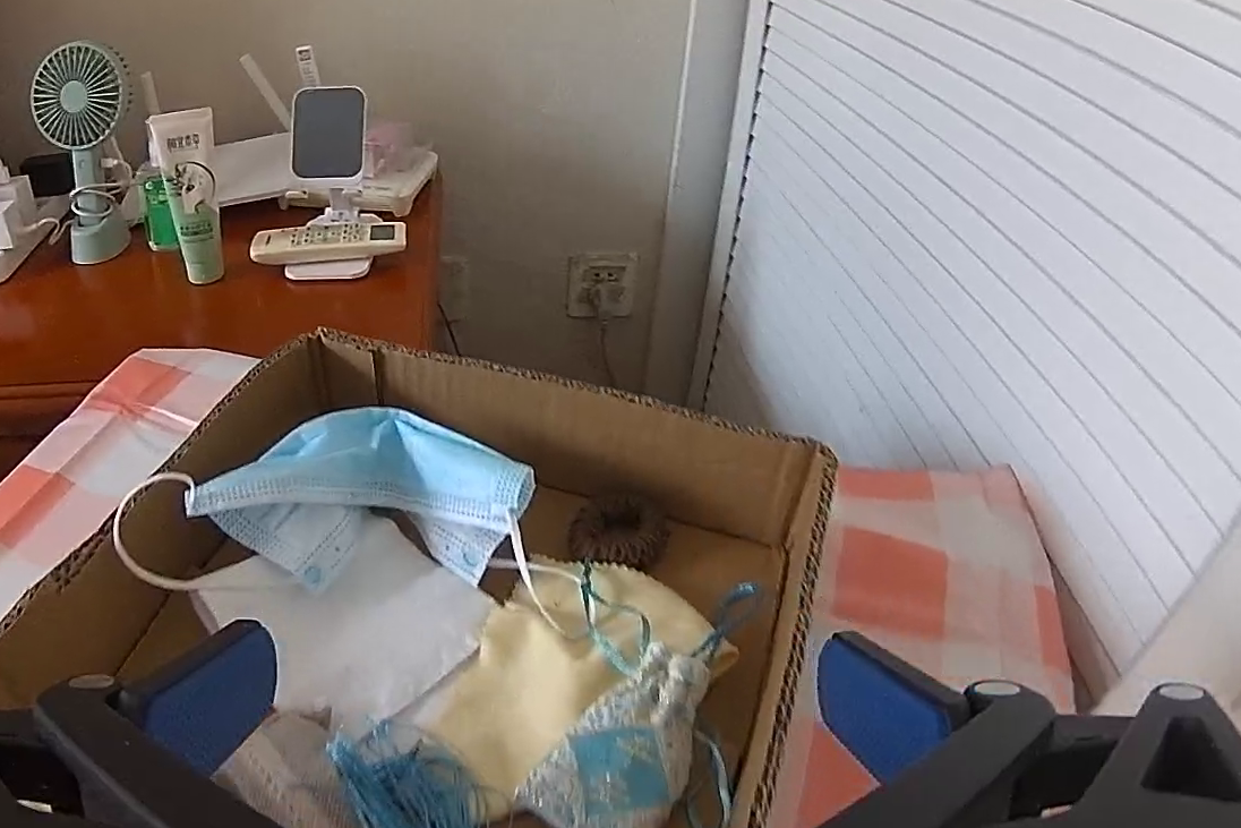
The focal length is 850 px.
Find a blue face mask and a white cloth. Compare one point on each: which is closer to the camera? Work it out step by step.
Blue face mask: pixel (365, 489), depth: about 35.1 cm
White cloth: pixel (376, 625), depth: about 31.0 cm
Compare the depths: 31.0 < 35.1
Closer to the camera: white cloth
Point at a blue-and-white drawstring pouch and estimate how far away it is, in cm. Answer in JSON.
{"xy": [636, 750], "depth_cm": 26.2}
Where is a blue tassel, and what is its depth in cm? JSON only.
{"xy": [410, 795], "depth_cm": 25.6}
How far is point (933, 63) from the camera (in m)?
0.491
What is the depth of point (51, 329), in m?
0.625
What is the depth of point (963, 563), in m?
0.381
